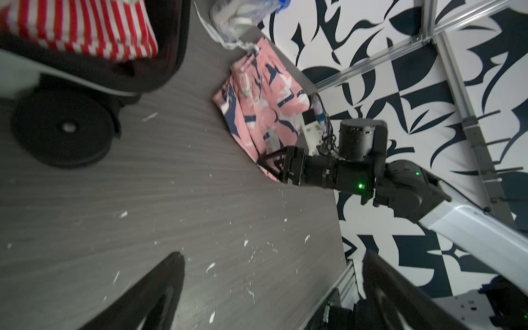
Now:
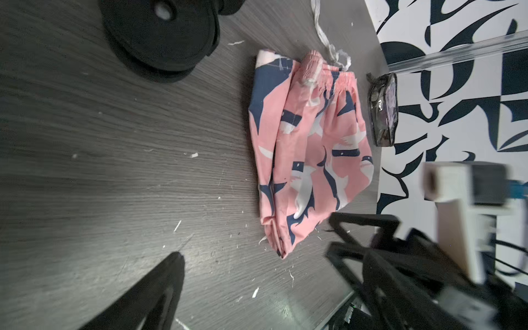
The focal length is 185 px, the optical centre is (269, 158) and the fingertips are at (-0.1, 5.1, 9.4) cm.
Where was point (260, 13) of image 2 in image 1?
[168, 89]
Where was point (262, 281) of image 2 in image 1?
[218, 305]
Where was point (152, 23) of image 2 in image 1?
[60, 137]
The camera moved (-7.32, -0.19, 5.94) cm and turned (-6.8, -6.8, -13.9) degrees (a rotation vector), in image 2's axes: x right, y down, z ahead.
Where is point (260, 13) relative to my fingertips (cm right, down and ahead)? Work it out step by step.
Same point in image 1: (168, 89)
Lens distortion: small
Without the rotation = (168, 89) rotated by (6.8, 6.8, 13.9) degrees = (212, 47)
Parallax in x = 212 - 260 = -48 px
Pixels from centre = 212 - 269 = -57 px
Depth = (focal length * move right - pixels from centre * move ahead) / parallax = (185 * (-7.32) - (-57) * 5.94) / (-48) = (-1354.2 - (-338.58)) / (-48) = -1015.62 / (-48) = 21.2 cm
Right of the camera ≈ -1.1 cm
Down from the camera ≈ -15.5 cm
From the fingertips = (right, down, depth) - fingertips = (-1.1, -15.5, 21.2) - (-0.1, 5.1, 9.4) = (-1.0, -20.6, 11.8) cm
Between the fingers? no
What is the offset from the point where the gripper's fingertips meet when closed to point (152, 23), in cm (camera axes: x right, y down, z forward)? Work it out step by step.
Same point in image 1: (60, 137)
Lens distortion: small, but non-square pixels can throw off triangulation
Depth by eye ≈ 10.1 cm
Right of the camera ≈ -6.4 cm
Down from the camera ≈ -6.9 cm
From the fingertips = (right, down, depth) - fingertips = (-6.4, -6.9, 10.1) - (-0.1, 5.1, 9.4) = (-6.3, -12.0, 0.7) cm
Between the fingers? no
